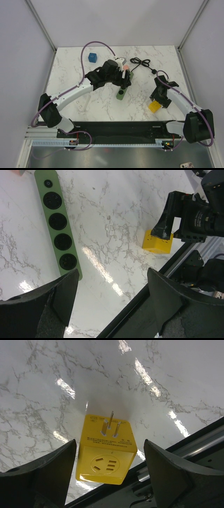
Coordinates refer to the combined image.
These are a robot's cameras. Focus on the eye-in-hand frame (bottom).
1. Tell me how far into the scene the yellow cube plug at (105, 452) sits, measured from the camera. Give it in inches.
5.2in
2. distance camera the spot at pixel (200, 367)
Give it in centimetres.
15.3cm
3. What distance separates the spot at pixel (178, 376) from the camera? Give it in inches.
6.2in
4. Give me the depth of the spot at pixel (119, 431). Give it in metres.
0.156m
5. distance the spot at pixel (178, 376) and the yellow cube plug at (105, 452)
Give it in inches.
4.7in
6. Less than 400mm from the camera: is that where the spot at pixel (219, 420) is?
yes
